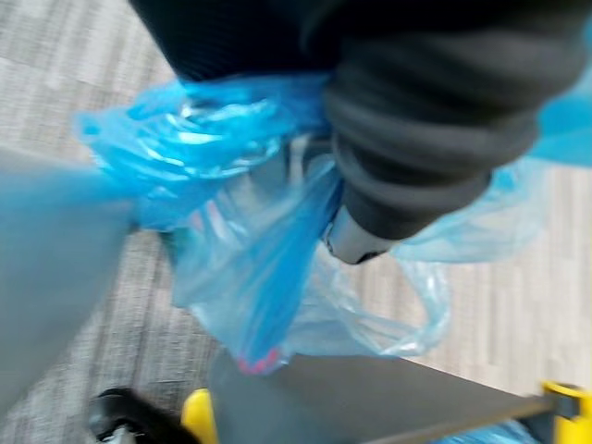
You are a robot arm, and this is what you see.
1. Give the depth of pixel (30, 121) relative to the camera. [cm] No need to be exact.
about 41 cm
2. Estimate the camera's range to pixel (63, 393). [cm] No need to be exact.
about 40 cm
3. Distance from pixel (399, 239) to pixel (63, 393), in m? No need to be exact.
about 0.55 m
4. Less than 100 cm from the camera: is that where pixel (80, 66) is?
yes
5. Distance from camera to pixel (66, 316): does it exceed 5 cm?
yes
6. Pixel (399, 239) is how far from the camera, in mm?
about 79 mm
